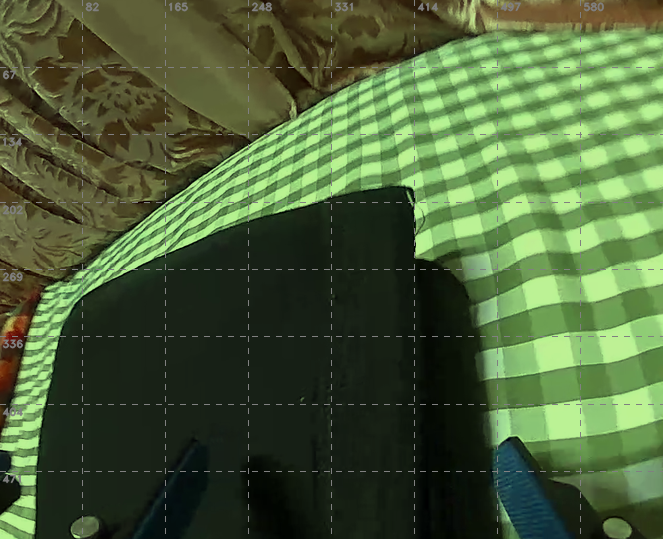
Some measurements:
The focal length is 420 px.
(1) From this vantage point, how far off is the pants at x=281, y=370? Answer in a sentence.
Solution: The distance between the lens and the pants at x=281, y=370 is 137 millimeters.
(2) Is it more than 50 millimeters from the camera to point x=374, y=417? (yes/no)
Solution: yes
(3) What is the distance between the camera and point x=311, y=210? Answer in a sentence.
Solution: The depth of point x=311, y=210 is 169 millimeters.
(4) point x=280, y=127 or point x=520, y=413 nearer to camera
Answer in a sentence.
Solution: Point x=280, y=127 and point x=520, y=413 differ in depth, and the closer of them is point x=520, y=413.
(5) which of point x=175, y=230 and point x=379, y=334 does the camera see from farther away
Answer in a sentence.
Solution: Of point x=175, y=230 and point x=379, y=334, the camera is farther from point x=175, y=230.
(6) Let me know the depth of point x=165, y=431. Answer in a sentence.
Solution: The camera sees point x=165, y=431 at a depth of 150 millimeters.
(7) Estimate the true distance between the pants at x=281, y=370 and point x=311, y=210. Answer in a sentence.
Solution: distance from the pants at x=281, y=370 to point x=311, y=210 is roughly 67 millimeters
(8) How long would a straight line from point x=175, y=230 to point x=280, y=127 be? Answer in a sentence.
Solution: The real-world distance between point x=175, y=230 and point x=280, y=127 is approximately 164 millimeters.
